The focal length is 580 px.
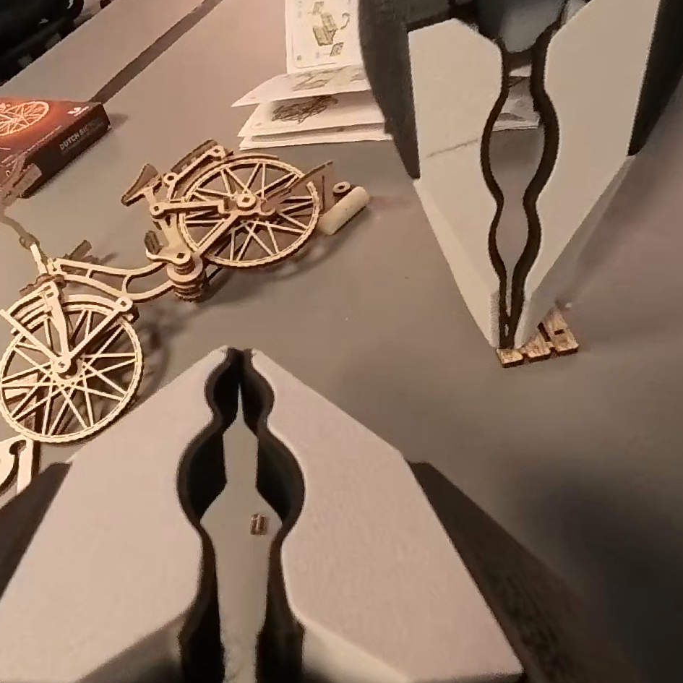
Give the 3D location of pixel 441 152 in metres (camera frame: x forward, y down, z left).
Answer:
(0.193, -0.055, -0.028)

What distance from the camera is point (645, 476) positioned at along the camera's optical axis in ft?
0.593

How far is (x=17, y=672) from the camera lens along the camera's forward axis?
0.055m

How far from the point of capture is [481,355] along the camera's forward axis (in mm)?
222

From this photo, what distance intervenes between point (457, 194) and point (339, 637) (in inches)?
6.12

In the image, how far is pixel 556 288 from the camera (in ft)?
0.675

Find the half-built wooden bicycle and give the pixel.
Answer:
(148, 276)

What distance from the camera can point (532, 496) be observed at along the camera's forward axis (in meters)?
0.180

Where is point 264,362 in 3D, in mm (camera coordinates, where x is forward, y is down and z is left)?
(124, 5, 17)

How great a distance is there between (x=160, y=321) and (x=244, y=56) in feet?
0.947

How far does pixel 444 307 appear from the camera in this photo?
243 millimetres

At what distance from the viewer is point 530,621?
0.072 metres

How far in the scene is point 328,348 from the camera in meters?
0.237
